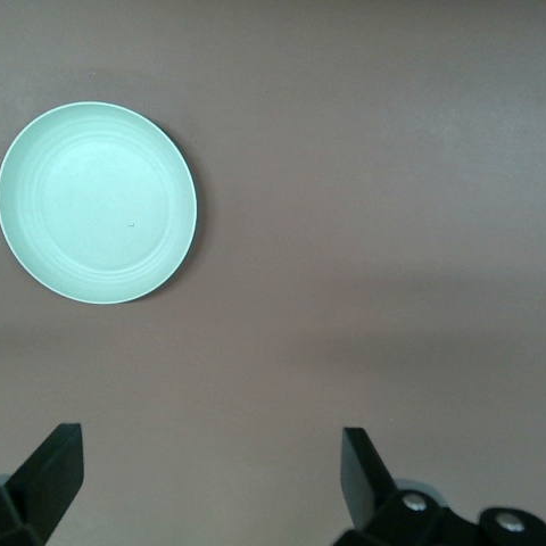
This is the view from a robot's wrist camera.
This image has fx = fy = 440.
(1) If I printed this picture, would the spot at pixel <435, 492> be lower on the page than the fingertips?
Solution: Yes.
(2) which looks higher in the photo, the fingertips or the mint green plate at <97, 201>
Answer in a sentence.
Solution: The mint green plate at <97, 201> is higher in the photo.
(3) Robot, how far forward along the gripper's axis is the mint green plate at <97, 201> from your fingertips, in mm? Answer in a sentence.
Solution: Only counting the approach direction, the mint green plate at <97, 201> is forward of the fingertip plane by 365 mm.
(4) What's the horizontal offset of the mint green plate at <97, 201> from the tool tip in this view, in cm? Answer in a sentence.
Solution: In the left-right direction, the mint green plate at <97, 201> is displaced from the claw by 15.8 cm to the left.
